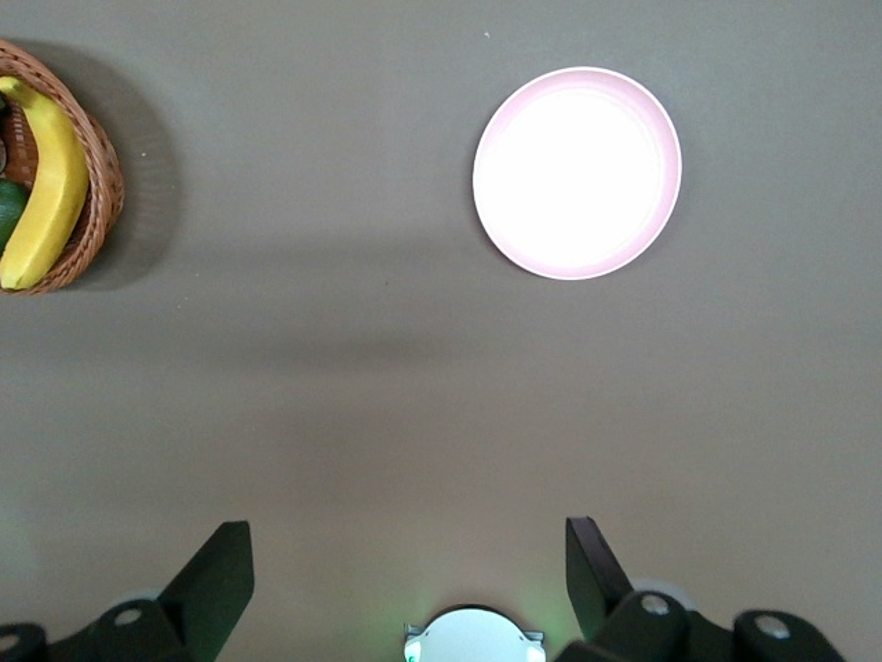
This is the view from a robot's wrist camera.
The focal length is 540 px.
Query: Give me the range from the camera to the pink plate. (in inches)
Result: 20.6
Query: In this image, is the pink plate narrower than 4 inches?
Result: no
